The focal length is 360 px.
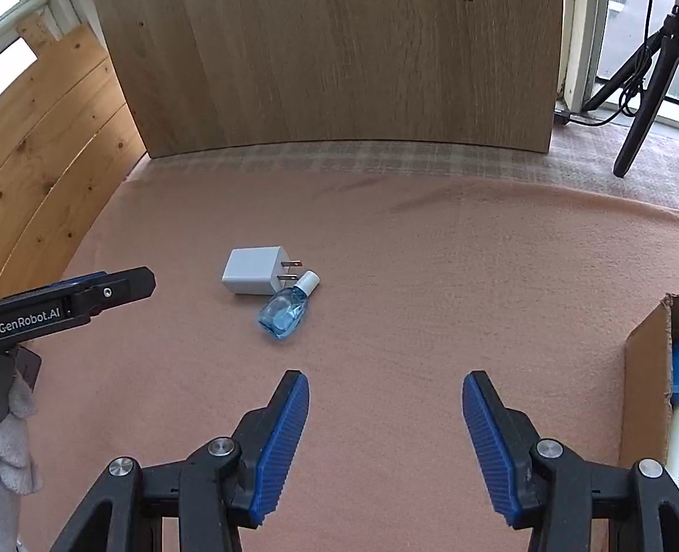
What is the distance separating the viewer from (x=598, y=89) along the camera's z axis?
0.310 meters

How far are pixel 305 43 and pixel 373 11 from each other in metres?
0.078

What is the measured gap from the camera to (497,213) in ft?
0.897

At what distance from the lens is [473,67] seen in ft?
0.885

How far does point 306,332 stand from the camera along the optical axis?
0.262 m

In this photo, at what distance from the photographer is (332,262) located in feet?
0.949

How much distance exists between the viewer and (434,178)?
1.011 feet

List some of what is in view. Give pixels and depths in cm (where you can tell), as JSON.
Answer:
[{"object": "wooden board", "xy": [336, 18], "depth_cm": 27.5}, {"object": "charger", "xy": [255, 270], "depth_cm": 27.5}, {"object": "tripod", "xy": [666, 76]}, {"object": "bottle", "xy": [286, 311], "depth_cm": 26.0}, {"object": "cardboard box", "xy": [649, 342], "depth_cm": 14.8}]

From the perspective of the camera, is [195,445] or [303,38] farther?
[303,38]

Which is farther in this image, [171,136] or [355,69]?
[171,136]

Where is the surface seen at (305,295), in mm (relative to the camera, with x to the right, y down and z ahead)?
(-26, 14, 268)

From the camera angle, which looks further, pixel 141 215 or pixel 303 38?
pixel 141 215

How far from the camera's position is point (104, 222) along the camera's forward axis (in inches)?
17.19

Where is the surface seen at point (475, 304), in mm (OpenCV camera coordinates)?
(95, 20, 238)

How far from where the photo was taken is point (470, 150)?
0.326 metres

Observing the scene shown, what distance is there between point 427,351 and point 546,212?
16.0cm

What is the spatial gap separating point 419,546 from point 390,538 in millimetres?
18

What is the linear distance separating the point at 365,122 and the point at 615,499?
373 mm
